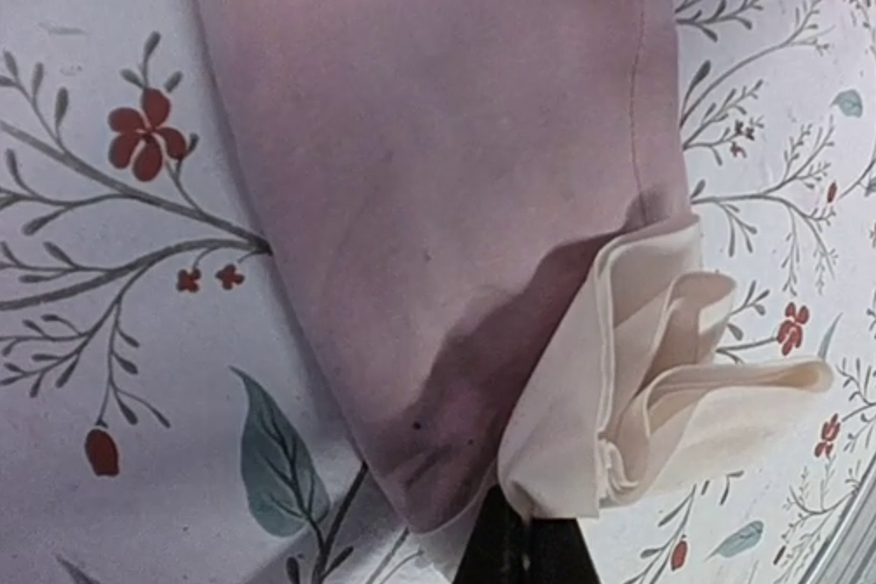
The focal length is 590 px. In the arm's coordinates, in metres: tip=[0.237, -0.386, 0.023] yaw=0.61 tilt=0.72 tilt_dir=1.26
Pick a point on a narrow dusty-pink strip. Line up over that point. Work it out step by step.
Narrow dusty-pink strip: pixel (429, 114)
Spot straight below the gripper: (473, 470)
Error right in the picture ≈ -0.010 m
Error up in the picture ≈ 0.067 m
Picture right, in the arm's axes = (cos(yaw), sin(yaw)) = (cos(0.61), sin(0.61)) = (0.820, 0.573)
Picture up, in the arm's axes = (-sin(yaw), cos(yaw)) = (-0.573, 0.820)
Move = error right × picture right + error up × picture up = -0.010 × (0.820, 0.573) + 0.067 × (-0.573, 0.820) = (-0.047, 0.049) m
Goal = tip + move = (0.237, -0.386) + (-0.047, 0.049) = (0.190, -0.337) m
Distance to move = √((-0.047)² + 0.049²) = 0.068 m
Lined up before moving (within 0.02 m)? 0.068 ≥ 0.02, so no
